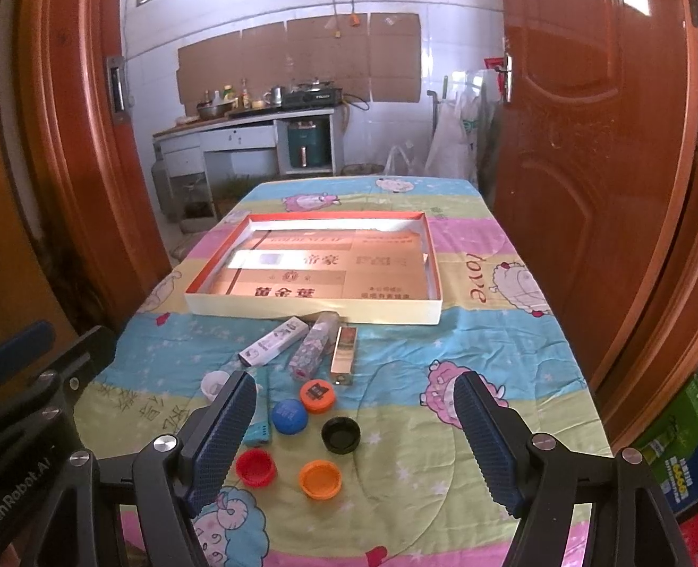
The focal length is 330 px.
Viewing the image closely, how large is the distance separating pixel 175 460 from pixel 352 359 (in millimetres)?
236

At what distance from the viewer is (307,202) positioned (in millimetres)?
665

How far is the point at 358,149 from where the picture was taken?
213.0cm

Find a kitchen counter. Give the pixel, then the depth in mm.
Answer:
(257,127), 1669 mm

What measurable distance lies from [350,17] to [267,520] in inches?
95.66

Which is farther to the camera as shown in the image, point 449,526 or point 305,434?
point 305,434

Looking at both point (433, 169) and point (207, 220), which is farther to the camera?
point (207, 220)

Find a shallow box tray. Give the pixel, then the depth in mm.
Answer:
(311,305), 349 mm

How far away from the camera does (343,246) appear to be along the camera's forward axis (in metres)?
0.481

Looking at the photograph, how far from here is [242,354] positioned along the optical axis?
0.311 m

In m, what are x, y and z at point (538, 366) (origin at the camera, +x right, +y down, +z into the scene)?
(0.190, 0.083, 0.283)

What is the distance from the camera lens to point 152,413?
258 mm

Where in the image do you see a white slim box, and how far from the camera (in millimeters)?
[273,341], 325 millimeters

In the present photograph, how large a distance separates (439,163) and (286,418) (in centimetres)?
154.9

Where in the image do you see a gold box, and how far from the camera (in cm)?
[345,355], 29.5 cm

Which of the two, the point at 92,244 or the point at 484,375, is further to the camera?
the point at 92,244

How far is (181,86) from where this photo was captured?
198.0 cm

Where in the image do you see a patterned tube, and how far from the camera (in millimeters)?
[313, 348], 304 millimeters

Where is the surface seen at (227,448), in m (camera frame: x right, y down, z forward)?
(-0.036, 0.048, 0.084)

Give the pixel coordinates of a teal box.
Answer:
(258,414)

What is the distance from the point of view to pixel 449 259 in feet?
1.481

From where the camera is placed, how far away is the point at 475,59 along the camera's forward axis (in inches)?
67.68

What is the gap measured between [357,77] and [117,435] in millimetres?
2276
